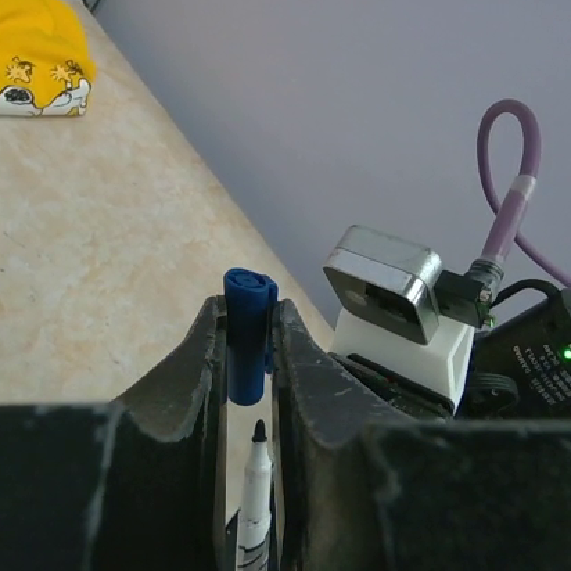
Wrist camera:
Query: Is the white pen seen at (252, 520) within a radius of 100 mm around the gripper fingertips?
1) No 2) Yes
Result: 2
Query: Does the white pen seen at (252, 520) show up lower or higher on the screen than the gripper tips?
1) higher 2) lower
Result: 2
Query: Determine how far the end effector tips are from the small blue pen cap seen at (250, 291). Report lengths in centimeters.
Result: 1.4 cm
